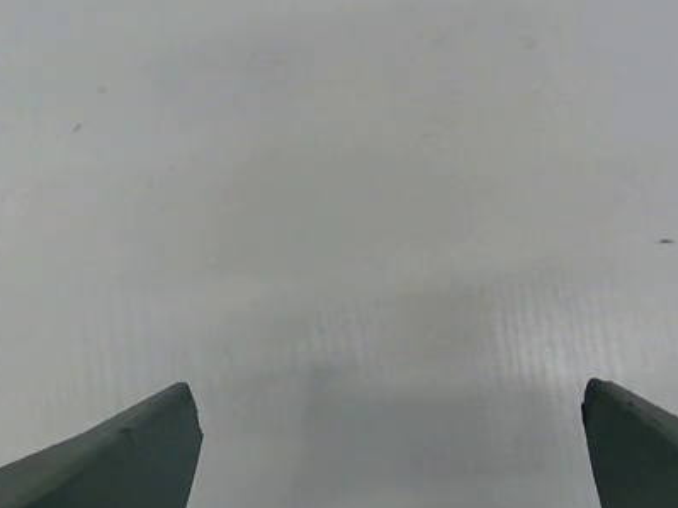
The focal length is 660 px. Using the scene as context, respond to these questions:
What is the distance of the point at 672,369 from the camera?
0.684 ft

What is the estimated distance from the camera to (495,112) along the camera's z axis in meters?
0.237

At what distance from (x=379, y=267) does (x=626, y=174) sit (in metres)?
0.091

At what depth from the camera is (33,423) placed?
9.59 inches

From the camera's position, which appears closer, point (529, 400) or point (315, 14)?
point (529, 400)

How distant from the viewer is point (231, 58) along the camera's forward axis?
0.833 feet

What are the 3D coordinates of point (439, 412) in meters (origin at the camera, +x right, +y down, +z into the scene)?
(0.034, 0.052, 0.218)

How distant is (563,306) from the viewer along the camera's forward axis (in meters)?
0.219

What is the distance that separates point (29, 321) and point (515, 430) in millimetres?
175

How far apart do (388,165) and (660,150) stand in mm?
94

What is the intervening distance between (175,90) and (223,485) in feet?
0.463

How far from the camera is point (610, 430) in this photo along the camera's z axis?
12.7 cm

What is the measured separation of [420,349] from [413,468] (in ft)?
0.130

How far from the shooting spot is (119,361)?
241 mm

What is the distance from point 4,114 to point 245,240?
0.103 metres

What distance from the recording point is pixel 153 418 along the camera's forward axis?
12.4 cm

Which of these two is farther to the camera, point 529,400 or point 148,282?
point 148,282

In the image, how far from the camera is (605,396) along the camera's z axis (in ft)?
0.436

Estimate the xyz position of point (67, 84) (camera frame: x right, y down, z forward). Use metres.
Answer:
(-0.098, -0.061, 0.260)

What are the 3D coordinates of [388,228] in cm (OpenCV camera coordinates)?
(1.8, -0.9, 23.3)
